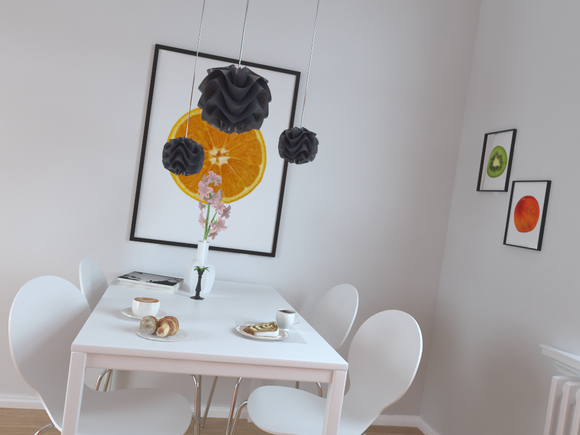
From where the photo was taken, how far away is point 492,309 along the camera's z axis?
2.55 metres

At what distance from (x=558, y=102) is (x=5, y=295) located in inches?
112

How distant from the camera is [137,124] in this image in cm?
267

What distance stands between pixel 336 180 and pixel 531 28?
126 centimetres

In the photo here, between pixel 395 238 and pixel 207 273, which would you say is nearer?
pixel 207 273

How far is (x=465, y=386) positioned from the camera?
268 cm

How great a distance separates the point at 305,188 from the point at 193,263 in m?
0.85

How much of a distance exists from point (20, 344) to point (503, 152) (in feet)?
7.76

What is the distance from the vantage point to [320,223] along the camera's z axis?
9.51ft

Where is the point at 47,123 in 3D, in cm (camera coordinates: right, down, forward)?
(-117, -45, 258)

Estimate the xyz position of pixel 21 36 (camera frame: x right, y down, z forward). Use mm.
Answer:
(-1283, -887, 2538)

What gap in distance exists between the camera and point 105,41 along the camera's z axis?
2619 mm

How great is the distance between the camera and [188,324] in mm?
1784

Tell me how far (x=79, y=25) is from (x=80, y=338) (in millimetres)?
1798

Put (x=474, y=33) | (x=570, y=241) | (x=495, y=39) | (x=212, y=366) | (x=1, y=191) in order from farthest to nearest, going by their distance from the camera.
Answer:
(x=474, y=33) > (x=495, y=39) > (x=1, y=191) > (x=570, y=241) > (x=212, y=366)

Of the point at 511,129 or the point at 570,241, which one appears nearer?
the point at 570,241

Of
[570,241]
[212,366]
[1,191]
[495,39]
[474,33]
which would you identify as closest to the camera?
[212,366]

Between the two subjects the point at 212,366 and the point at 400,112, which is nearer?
the point at 212,366

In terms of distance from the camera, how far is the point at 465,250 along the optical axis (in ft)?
9.34

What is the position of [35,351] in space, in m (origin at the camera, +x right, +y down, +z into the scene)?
(-0.80, 0.47, 1.68)

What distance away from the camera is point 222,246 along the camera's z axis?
110 inches

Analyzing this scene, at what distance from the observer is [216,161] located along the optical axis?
9.04 ft

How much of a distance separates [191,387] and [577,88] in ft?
7.96
